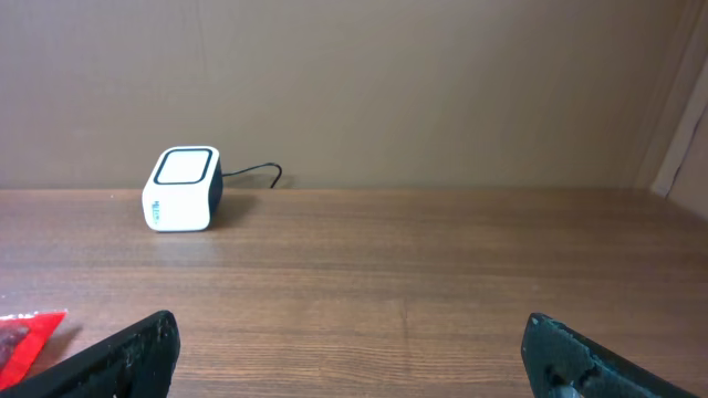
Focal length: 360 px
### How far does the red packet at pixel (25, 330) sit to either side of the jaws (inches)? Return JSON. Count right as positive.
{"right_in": -11.1}

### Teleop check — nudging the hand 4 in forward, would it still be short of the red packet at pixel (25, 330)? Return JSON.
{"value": true}

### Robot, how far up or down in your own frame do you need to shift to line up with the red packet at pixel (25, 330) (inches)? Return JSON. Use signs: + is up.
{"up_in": -6.3}

